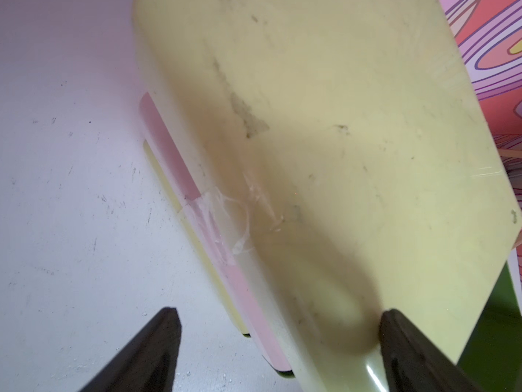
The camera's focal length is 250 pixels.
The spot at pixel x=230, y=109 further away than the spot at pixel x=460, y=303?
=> no
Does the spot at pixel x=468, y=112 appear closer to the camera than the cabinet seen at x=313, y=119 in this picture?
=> no
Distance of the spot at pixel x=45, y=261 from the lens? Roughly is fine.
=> around 24 centimetres
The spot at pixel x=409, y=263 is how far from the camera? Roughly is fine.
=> around 11 centimetres
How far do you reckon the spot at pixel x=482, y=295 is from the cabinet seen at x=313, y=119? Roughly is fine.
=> around 15 centimetres
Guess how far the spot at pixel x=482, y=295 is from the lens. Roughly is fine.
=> around 14 centimetres
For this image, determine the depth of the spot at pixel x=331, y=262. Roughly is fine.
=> around 9 centimetres
